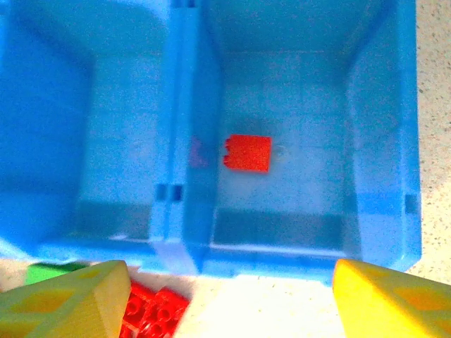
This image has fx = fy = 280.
The width of the red lego at (249, 151) is 4 cm.
Judging by eye, the red lego at (249, 151) is 25 cm from the camera.
